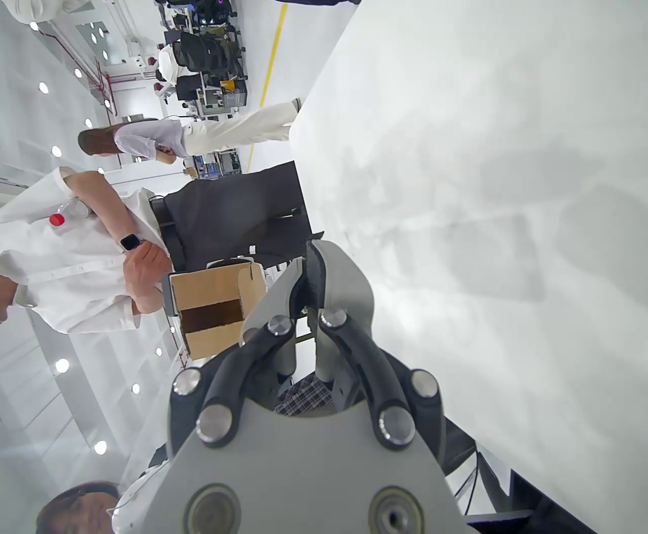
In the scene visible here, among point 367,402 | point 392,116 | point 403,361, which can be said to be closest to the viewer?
point 367,402

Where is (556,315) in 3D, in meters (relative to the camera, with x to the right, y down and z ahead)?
(0.202, 0.050, 0.184)

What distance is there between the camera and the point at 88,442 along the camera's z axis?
3.331 meters

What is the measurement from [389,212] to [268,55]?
2.856 meters

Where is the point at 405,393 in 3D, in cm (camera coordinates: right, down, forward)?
(2.6, 3.9, 6.6)

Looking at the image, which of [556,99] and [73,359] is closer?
[556,99]

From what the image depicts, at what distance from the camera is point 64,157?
4004mm

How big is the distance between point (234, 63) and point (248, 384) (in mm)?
4174

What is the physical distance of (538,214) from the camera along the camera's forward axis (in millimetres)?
179

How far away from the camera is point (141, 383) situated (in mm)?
4461

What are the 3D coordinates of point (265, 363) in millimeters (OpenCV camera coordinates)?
(-17, 35, 78)

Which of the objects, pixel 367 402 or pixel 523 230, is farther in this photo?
pixel 523 230

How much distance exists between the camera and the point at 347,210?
1.582 feet

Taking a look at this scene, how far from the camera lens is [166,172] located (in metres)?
4.622

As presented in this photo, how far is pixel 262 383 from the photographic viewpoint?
0.079 meters

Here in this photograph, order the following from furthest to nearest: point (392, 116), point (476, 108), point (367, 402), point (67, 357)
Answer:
1. point (67, 357)
2. point (392, 116)
3. point (476, 108)
4. point (367, 402)

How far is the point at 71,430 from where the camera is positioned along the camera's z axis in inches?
124.76

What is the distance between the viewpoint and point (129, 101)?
5.071 meters

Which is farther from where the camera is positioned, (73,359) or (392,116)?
(73,359)

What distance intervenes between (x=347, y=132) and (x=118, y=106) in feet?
23.439

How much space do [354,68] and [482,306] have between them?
0.362m

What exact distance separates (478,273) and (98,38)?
7.739 m

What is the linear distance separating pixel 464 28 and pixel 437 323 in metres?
0.329
